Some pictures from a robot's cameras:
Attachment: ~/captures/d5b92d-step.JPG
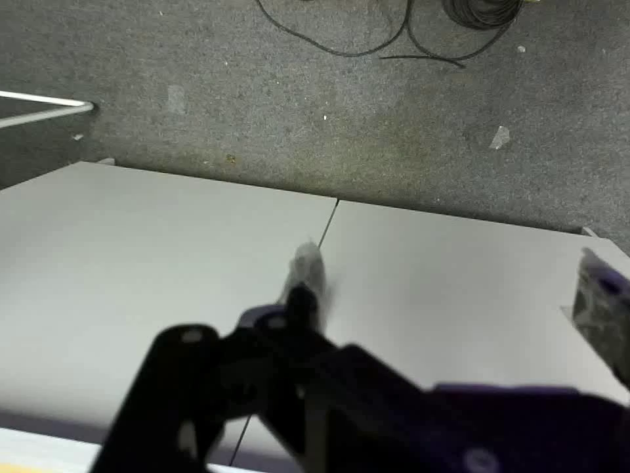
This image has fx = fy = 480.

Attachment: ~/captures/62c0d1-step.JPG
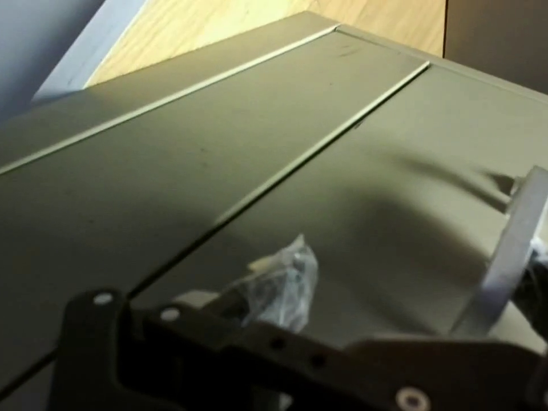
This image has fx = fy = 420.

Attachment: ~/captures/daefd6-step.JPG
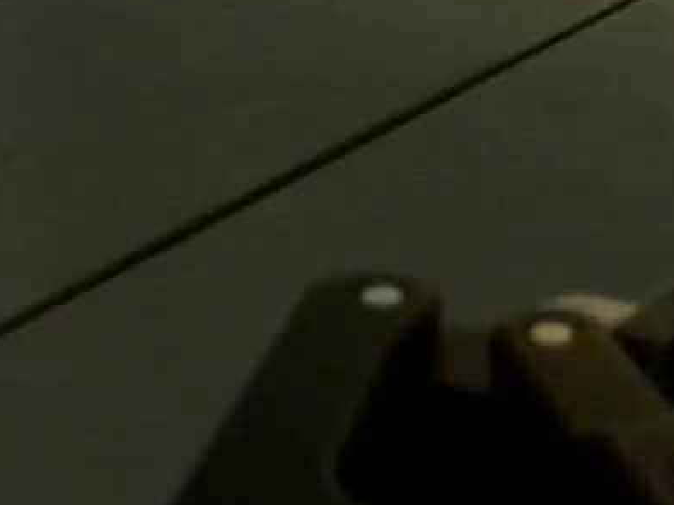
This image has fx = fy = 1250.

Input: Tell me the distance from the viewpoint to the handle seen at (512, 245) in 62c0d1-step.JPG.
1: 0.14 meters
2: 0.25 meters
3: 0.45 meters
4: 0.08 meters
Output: 1
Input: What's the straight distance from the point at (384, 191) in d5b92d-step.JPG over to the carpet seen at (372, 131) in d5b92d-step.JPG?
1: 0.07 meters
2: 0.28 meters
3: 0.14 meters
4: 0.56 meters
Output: 3
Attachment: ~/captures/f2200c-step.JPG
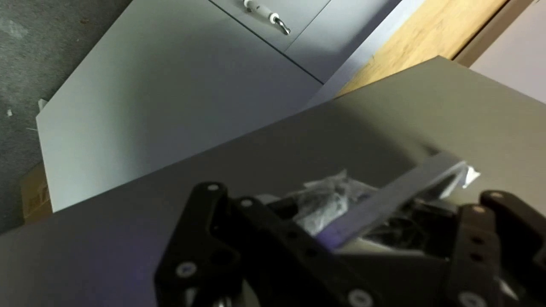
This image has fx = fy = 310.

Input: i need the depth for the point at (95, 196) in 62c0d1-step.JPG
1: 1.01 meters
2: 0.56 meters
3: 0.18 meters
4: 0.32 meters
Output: 3
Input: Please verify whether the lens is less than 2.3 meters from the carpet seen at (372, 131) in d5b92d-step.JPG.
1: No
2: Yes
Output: 2
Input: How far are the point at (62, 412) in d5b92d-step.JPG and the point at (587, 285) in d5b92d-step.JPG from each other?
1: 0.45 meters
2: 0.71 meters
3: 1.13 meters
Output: 1
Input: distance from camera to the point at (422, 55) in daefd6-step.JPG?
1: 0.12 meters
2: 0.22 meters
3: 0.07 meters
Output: 2
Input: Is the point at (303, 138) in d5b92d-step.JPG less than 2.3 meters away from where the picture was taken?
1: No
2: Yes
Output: 2
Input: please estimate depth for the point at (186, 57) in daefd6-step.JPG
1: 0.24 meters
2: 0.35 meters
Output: 1
